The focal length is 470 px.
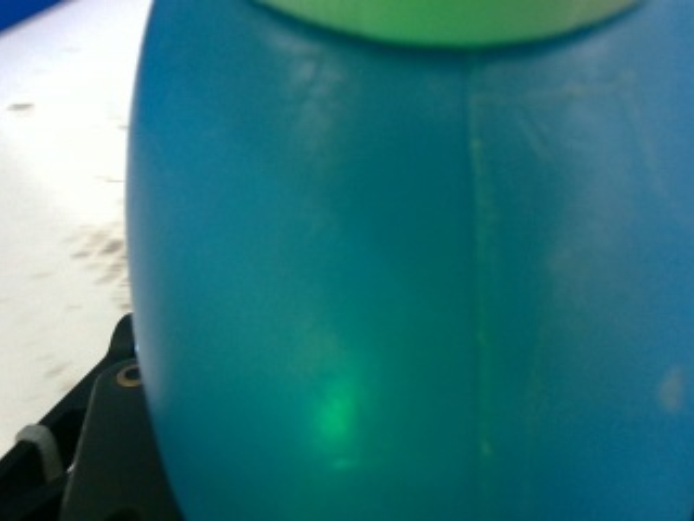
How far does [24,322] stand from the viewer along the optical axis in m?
0.213

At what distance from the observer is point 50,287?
0.729 feet

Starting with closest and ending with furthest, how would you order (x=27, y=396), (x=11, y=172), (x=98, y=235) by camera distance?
(x=27, y=396), (x=98, y=235), (x=11, y=172)

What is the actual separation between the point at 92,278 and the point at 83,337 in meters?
0.031

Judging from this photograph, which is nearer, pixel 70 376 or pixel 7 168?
pixel 70 376

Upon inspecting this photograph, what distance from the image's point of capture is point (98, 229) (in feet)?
0.787

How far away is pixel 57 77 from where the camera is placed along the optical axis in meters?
0.301

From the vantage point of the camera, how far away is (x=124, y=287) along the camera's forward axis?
0.224 meters

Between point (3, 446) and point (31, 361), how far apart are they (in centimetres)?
3.6

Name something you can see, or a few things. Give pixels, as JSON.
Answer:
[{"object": "bottle", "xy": [426, 261]}]

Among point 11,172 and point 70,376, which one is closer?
point 70,376

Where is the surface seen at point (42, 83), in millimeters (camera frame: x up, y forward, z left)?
(117, 298, 201)

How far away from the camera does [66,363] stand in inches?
8.02

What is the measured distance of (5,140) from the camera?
0.272 metres

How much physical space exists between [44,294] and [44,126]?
0.393ft

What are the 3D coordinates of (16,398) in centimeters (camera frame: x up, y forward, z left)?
(-6.0, 19.5, 14.4)

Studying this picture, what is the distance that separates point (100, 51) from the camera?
31.6 cm

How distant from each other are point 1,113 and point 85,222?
0.375 ft
